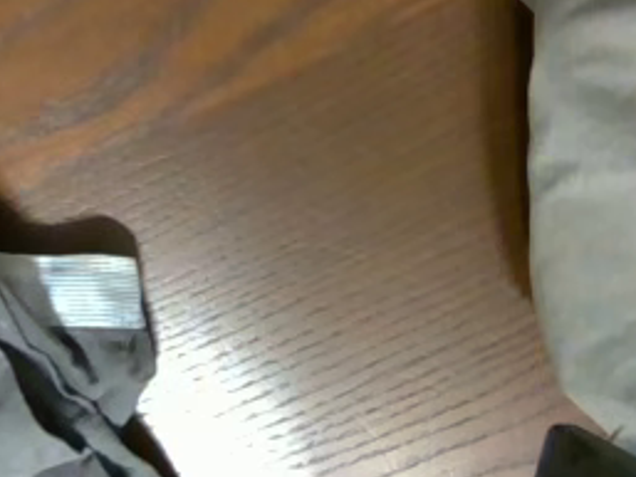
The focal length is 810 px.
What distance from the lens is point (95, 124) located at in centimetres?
25.5

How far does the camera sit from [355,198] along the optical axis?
27.4cm

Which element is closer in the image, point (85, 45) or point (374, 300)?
point (85, 45)

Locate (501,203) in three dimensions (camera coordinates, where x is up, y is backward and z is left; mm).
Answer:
(12, -281, -57)

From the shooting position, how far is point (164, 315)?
10.91 inches

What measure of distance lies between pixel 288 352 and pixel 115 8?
5.15 inches

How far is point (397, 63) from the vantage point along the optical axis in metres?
0.263

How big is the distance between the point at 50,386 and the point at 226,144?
0.100 meters

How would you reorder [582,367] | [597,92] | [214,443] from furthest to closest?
[214,443] → [582,367] → [597,92]

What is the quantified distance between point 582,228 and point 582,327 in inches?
1.24

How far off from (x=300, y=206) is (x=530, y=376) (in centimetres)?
10.0

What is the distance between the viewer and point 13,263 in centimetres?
25.2

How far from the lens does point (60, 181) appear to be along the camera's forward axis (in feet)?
0.849

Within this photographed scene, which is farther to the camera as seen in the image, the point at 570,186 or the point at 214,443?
the point at 214,443

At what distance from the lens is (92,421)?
10.47 inches

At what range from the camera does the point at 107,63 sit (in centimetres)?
25.0

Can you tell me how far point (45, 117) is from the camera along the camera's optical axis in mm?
252

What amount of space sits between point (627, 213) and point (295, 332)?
0.107m

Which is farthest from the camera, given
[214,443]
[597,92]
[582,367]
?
[214,443]

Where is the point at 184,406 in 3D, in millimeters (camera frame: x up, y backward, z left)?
(-60, -288, 48)

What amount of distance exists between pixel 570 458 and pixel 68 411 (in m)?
0.202

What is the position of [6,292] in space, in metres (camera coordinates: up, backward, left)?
(-0.018, -0.249, 0.101)
